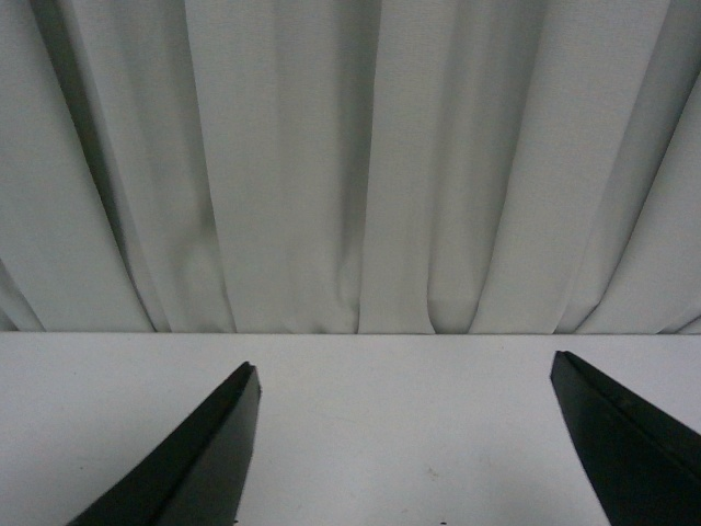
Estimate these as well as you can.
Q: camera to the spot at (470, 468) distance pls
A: about 36.1 centimeters
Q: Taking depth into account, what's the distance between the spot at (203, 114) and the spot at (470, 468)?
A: about 36.6 centimeters
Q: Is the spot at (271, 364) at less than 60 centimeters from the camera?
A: yes
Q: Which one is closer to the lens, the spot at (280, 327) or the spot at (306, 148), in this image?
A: the spot at (306, 148)
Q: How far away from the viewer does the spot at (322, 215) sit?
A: about 41.1 centimeters
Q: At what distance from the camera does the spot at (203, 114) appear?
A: about 35.4 centimeters
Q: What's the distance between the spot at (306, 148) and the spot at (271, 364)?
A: about 22.9 centimeters
